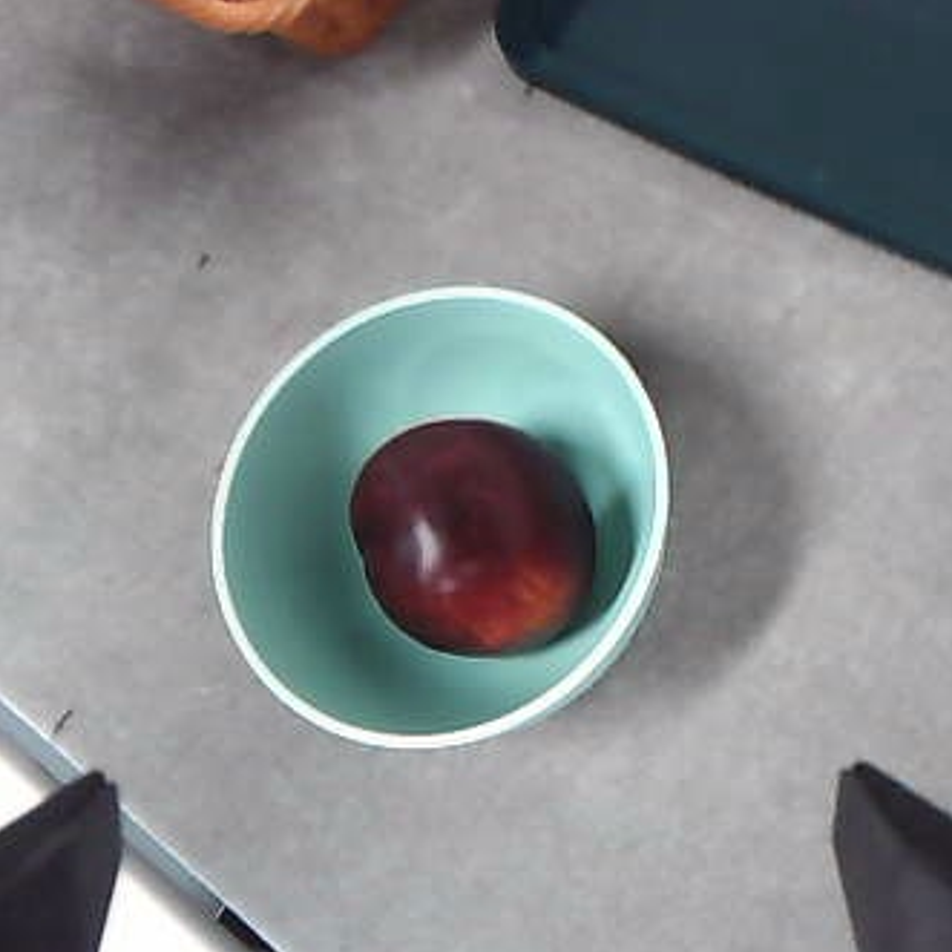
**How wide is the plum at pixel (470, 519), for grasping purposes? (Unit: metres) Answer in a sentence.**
The physical width of the plum at pixel (470, 519) comes out to 0.058 m.

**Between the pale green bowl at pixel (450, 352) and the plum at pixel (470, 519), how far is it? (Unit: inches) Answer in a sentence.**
The direct distance between the plum at pixel (470, 519) and the pale green bowl at pixel (450, 352) works out to 2.6 in.

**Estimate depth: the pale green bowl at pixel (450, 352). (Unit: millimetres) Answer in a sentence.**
From where the picture was taken, the pale green bowl at pixel (450, 352) is about 358 mm away.

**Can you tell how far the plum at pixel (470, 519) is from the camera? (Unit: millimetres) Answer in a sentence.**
In this image, the depth of the plum at pixel (470, 519) is roughly 309 mm.

